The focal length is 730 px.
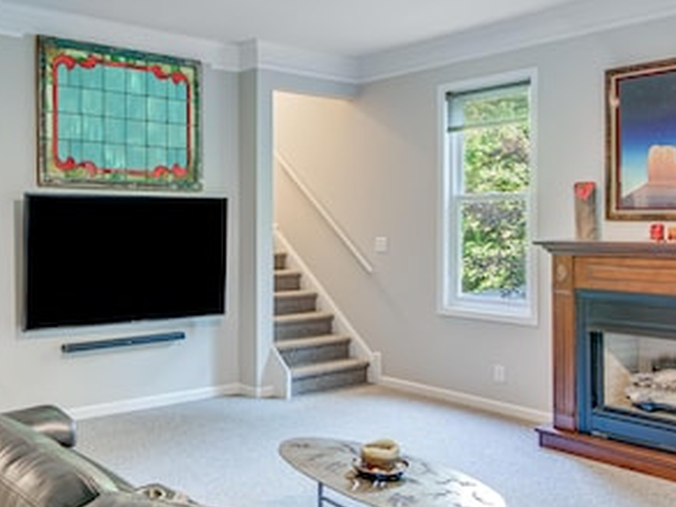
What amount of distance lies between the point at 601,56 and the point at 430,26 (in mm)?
1169

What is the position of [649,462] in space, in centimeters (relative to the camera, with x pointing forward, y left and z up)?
(425, -165, -111)

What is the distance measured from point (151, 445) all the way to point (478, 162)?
10.1 ft

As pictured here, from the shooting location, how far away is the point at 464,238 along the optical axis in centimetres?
569

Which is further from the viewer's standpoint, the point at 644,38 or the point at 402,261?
the point at 402,261

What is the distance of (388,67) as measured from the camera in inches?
236

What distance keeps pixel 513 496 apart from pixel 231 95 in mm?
3517

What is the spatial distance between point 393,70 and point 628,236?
7.54 ft

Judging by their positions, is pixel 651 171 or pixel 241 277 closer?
pixel 651 171

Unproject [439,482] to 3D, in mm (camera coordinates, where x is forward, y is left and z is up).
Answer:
(2819, -358, -833)

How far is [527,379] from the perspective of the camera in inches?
208

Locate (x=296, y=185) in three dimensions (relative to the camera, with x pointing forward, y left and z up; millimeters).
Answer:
(6973, 417, 664)

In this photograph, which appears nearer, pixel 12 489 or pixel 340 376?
pixel 12 489

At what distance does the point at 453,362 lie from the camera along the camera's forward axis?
5.72m

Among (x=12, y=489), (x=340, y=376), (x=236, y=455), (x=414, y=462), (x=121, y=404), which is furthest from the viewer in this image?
(x=340, y=376)

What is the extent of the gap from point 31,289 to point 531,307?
11.0 feet

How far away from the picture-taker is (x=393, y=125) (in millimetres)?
6020

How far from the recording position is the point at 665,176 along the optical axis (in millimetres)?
4510

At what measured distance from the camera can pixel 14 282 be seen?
461 cm

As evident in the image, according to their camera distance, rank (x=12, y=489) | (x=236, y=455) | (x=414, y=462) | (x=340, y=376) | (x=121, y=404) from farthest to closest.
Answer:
(x=340, y=376) → (x=121, y=404) → (x=236, y=455) → (x=414, y=462) → (x=12, y=489)

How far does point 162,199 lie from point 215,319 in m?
1.07

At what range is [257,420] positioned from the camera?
5.05m

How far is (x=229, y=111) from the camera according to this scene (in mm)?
5685
